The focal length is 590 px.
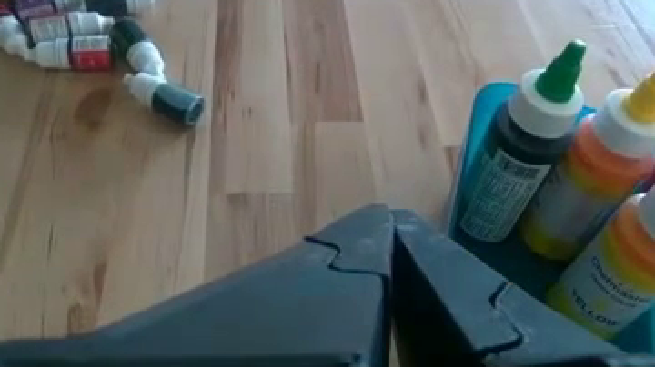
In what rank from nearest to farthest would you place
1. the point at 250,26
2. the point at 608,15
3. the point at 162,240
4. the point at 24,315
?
the point at 24,315, the point at 162,240, the point at 250,26, the point at 608,15

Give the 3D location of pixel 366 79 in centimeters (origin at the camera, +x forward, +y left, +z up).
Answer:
(37.4, -2.5, 6.7)

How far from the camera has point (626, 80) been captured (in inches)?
15.91

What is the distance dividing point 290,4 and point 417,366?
14.21 inches

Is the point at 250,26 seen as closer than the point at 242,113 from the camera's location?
No

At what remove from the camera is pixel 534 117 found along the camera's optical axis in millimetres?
239

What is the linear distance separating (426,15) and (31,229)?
29.1 centimetres

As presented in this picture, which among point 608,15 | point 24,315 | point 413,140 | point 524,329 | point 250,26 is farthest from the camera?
point 608,15

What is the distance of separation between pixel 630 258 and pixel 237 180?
0.19 metres

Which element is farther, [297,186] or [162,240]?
[297,186]

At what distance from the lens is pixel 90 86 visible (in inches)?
13.54

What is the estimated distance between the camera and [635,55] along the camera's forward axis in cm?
42.2

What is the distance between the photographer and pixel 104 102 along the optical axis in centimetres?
33.8

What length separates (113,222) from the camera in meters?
0.30

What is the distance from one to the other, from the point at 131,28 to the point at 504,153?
23.2 cm

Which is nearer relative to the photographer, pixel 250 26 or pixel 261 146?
pixel 261 146

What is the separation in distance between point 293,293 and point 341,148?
0.27 meters

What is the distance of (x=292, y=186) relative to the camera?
32.0 cm

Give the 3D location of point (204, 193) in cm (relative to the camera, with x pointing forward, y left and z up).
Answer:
(31.1, 6.4, -0.5)

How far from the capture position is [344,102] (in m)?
0.36

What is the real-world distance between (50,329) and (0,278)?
3.6 cm

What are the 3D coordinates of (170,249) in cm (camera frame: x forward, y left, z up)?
(29.1, 7.6, -3.1)

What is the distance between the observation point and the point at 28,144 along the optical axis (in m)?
0.32
